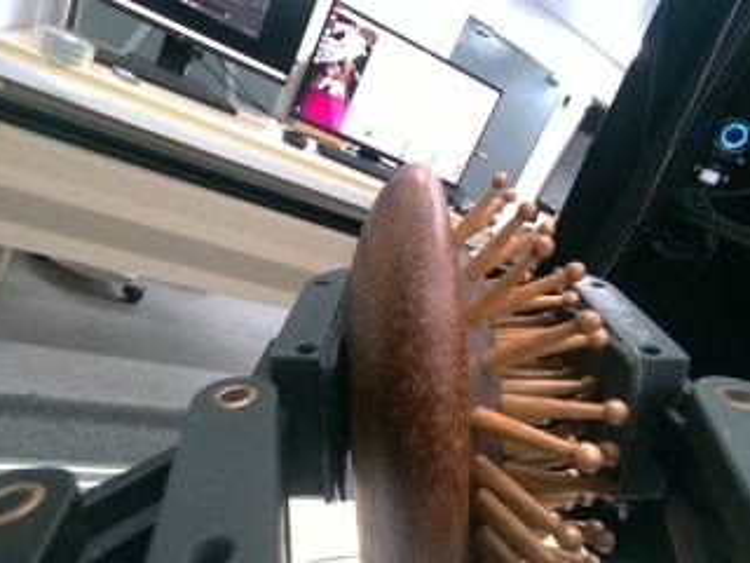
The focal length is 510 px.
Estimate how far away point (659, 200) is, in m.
1.287
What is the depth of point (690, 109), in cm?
119.4
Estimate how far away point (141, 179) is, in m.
1.142
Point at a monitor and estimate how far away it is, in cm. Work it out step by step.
Location: (383, 95)
Opposite edges: (312, 57), (475, 144)
Apparent size = √((475 - 312)² + (144 - 57)²) = 185 px
Real size ≈ 59.8 cm
Depth = focal length × real size / apparent size = 510 × 59.8 / 185 = 164.9 cm
